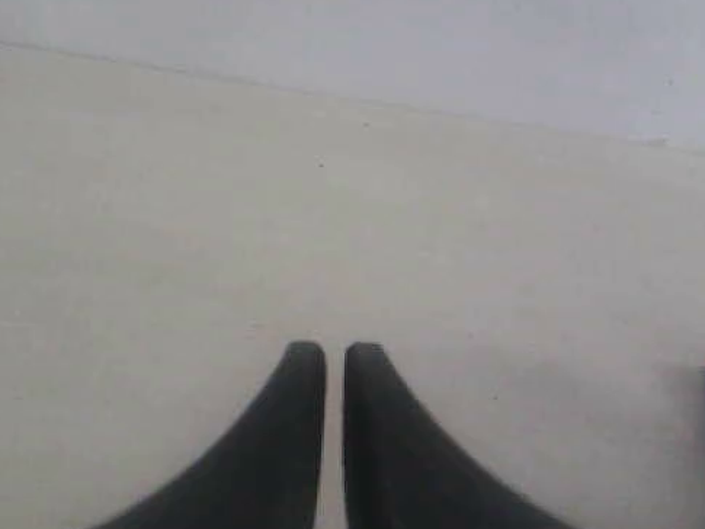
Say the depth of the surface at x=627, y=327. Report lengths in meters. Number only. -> 0.440
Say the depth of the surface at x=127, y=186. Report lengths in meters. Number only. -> 0.469
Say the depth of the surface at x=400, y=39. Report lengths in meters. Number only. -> 0.617
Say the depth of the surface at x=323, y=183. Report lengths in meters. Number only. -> 0.516
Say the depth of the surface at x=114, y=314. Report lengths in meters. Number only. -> 0.373
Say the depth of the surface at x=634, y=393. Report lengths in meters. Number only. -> 0.394
